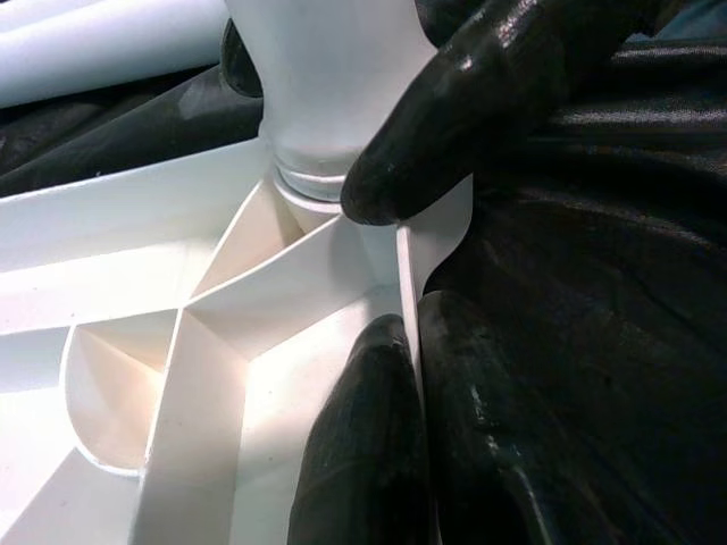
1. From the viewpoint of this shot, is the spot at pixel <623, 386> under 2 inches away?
No
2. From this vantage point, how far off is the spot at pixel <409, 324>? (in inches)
3.3
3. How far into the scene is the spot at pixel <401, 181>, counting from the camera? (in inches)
3.5
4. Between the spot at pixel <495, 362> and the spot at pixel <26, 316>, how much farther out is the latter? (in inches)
4.8
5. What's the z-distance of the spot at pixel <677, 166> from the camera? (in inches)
4.5
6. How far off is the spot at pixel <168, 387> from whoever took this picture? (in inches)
4.3
